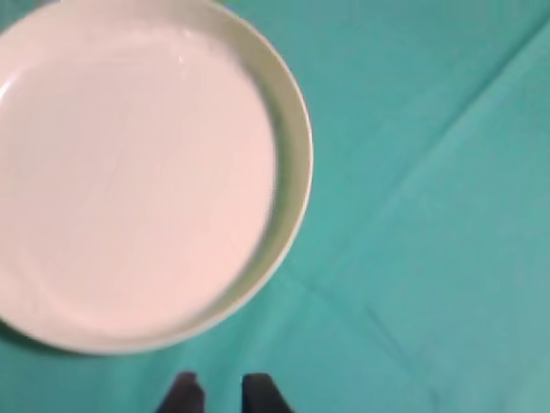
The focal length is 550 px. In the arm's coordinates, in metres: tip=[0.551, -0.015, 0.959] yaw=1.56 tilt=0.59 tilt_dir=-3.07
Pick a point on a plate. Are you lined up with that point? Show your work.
Plate: pixel (122, 172)
Spot straight below the gripper: (230, 347)
Offset right in the picture ≈ -0.059 m
Offset up in the picture ≈ 0.096 m
Picture right, in the arm's axes = (cos(yaw), sin(yaw)) = (cos(1.56), sin(1.56)) = (0.011, 1.000)
Picture up, in the arm's axes = (-sin(yaw), cos(yaw)) = (-1.000, 0.011)
Move = offset right × picture right + offset up × picture up = -0.059 × (0.011, 1.000) + 0.096 × (-1.000, 0.011) = (-0.097, -0.058) m
Goal = tip + move = (0.551, -0.015) + (-0.097, -0.058) = (0.454, -0.073) m
Distance to move = √((-0.097)² + (-0.058)²) = 0.113 m
Lined up (within 0.02 m)? 0.113 ≥ 0.02, so no
